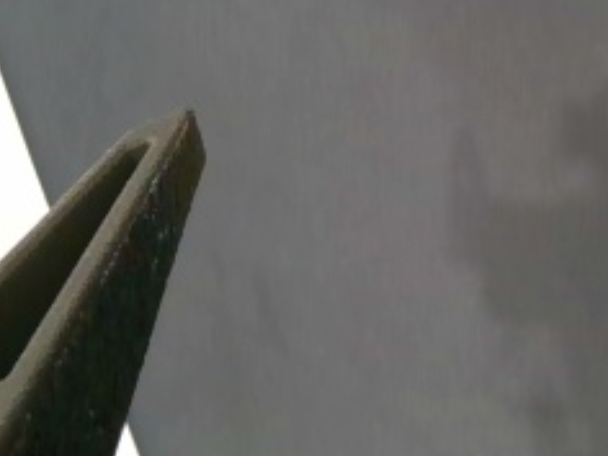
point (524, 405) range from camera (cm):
35.1
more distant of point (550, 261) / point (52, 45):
point (52, 45)
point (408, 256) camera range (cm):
35.6
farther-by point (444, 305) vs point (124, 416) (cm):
25.2
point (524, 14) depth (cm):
31.7
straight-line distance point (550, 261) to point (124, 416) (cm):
26.1
